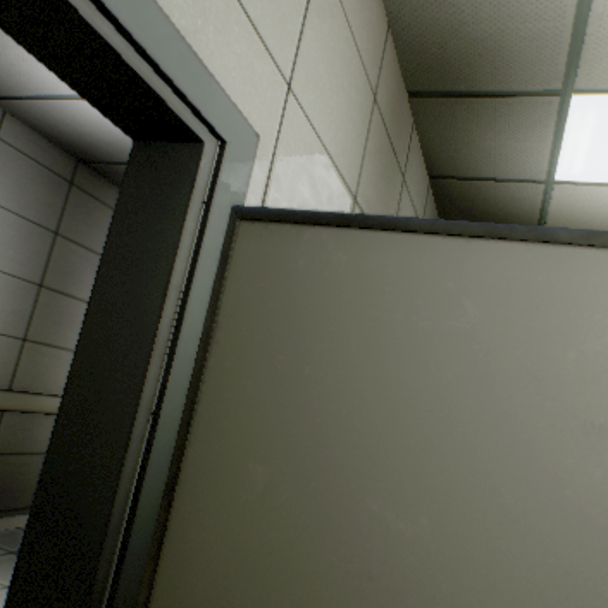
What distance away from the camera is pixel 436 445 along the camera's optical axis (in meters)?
1.08

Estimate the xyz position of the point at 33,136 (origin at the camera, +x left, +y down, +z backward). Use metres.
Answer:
(2.24, -1.39, -4.62)

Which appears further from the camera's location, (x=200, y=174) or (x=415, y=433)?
(x=200, y=174)

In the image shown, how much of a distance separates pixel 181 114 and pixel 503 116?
239cm

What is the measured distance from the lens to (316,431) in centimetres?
117

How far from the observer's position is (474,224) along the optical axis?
1.16 metres

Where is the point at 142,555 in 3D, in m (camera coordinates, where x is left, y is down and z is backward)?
(0.35, 0.54, -1.19)

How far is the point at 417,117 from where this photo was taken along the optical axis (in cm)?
322

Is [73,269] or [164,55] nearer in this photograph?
[164,55]

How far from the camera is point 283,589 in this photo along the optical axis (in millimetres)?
1112

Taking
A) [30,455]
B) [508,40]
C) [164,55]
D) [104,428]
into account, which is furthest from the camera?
[30,455]

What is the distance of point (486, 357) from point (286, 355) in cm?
43

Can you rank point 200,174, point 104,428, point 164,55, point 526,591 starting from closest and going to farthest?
point 526,591, point 164,55, point 104,428, point 200,174

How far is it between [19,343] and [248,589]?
4.29m

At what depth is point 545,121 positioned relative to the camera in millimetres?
2996

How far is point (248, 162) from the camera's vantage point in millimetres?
1421

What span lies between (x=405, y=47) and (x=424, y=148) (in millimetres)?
983

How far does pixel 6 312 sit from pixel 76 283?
2.59ft

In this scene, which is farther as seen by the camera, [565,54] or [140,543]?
[565,54]

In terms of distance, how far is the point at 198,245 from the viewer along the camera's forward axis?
1.26m

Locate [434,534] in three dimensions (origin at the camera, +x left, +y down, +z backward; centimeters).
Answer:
(-25, 44, -105)

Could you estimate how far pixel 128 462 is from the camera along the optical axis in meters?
1.15

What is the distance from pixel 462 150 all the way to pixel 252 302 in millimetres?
2646
